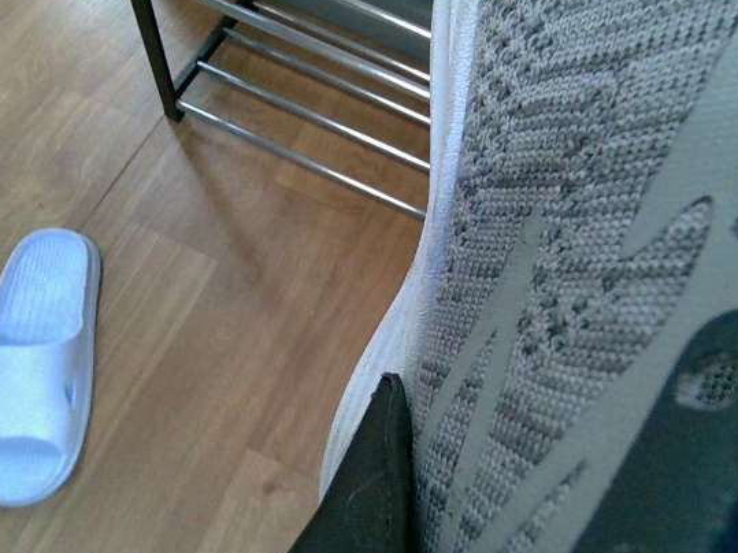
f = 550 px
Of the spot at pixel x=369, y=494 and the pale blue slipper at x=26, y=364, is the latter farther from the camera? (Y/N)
Y

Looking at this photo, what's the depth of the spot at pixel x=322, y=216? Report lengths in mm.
Approximately 607 mm.

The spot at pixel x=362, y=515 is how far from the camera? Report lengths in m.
0.065 m from the camera.

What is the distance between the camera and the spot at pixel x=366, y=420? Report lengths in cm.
8.2 cm from the camera.

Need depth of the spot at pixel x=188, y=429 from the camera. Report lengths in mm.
Looks like 505 mm.

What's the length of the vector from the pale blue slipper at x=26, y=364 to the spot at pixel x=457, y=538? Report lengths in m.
About 0.509 m.

